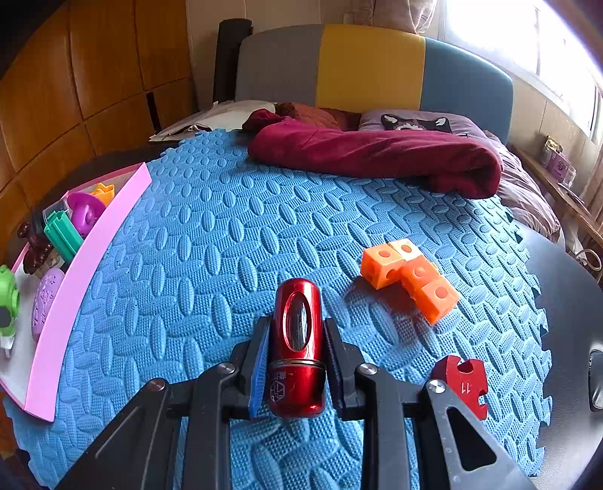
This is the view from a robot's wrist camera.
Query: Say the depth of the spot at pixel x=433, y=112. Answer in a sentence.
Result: The depth of the spot at pixel x=433, y=112 is 56 cm.
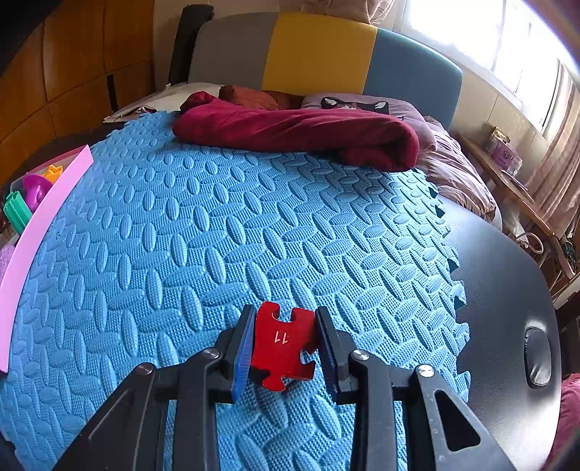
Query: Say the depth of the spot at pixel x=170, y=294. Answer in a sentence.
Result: The depth of the spot at pixel x=170, y=294 is 13 cm.
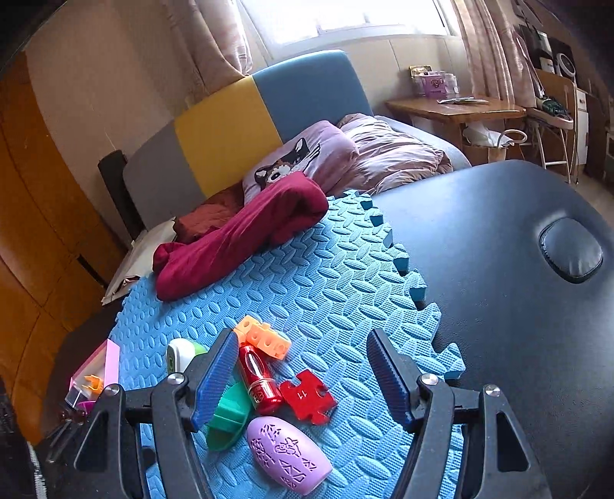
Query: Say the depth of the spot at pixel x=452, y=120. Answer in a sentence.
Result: The depth of the spot at pixel x=452, y=120 is 54 cm.
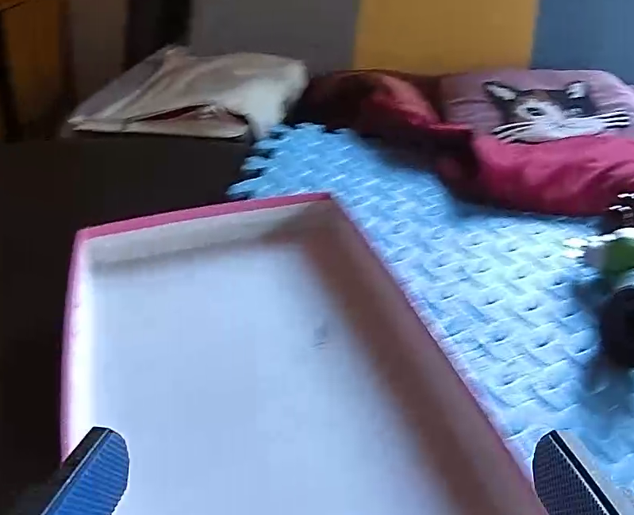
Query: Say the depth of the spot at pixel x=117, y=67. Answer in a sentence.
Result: The depth of the spot at pixel x=117, y=67 is 130 cm.
